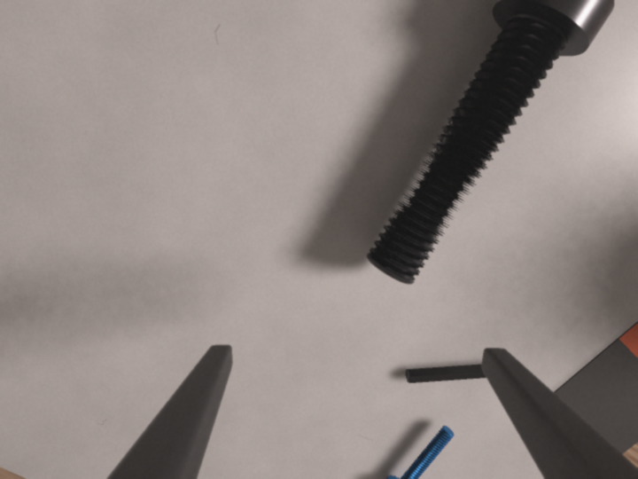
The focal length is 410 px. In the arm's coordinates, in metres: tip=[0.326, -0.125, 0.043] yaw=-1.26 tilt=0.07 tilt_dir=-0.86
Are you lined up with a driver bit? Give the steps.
Driver bit: pixel (444, 373)
Spot straight below the gripper: (333, 266)
Error right in the image ≈ 0.048 m
Error up in the image ≈ -0.047 m
Image right, in the arm's axes = (cos(yaw), sin(yaw)) = (cos(-1.26), sin(-1.26)) = (0.306, -0.952)
Image up, in the arm's axes = (-sin(yaw), cos(yaw)) = (0.952, 0.306)
Move = error right × image right + error up × image up = 0.048 × (0.306, -0.952) + (-0.047) × (0.952, 0.306) = (-0.030, -0.060) m
Goal = tip + move = (0.326, -0.125) + (-0.030, -0.060) = (0.296, -0.185) m
Distance to move = √((-0.030)² + (-0.060)²) = 0.067 m
Lined up (within 0.02 m)? 0.067 ≥ 0.02, so no
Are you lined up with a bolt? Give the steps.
Bolt: pixel (485, 120)
Spot straight below the gripper: (333, 266)
Error right in the image ≈ 0.043 m
Error up in the image ≈ 0.055 m
Image right, in the arm's axes = (cos(yaw), sin(yaw)) = (cos(-1.26), sin(-1.26)) = (0.306, -0.952)
Image up, in the arm's axes = (-sin(yaw), cos(yaw)) = (0.952, 0.306)
Move = error right × image right + error up × image up = 0.043 × (0.306, -0.952) + 0.055 × (0.952, 0.306) = (0.066, -0.024) m
Goal = tip + move = (0.326, -0.125) + (0.066, -0.024) = (0.392, -0.149) m
Distance to move = √(0.066² + (-0.024)²) = 0.070 m
Lined up (within 0.02 m)? 0.070 ≥ 0.02, so no
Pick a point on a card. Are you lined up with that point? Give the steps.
Card: pixel (609, 391)
Spot straight below the gripper: (333, 266)
Error right in the image ≈ 0.127 m
Error up in the image ≈ -0.062 m
Image right, in the arm's axes = (cos(yaw), sin(yaw)) = (cos(-1.26), sin(-1.26)) = (0.306, -0.952)
Image up, in the arm's axes = (-sin(yaw), cos(yaw)) = (0.952, 0.306)
Move = error right × image right + error up × image up = 0.127 × (0.306, -0.952) + (-0.062) × (0.952, 0.306) = (-0.020, -0.140) m
Goal = tip + move = (0.326, -0.125) + (-0.020, -0.140) = (0.306, -0.265) m
Distance to move = √((-0.020)² + (-0.140)²) = 0.141 m
Lined up (within 0.02 m)? 0.141 ≥ 0.02, so no
